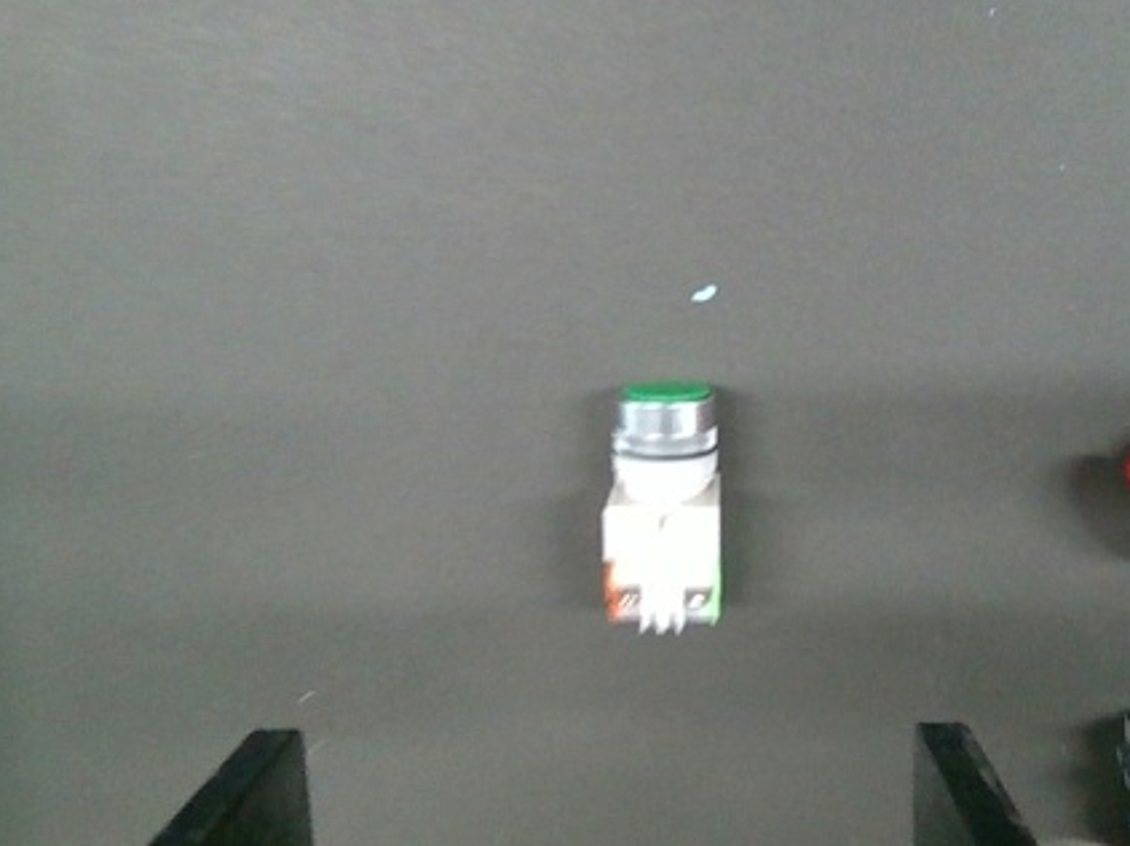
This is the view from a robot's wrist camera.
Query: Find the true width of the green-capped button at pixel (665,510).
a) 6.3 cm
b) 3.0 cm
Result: b
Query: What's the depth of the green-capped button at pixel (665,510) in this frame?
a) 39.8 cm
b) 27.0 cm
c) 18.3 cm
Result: b
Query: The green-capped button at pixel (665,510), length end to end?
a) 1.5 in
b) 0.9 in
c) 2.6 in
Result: c
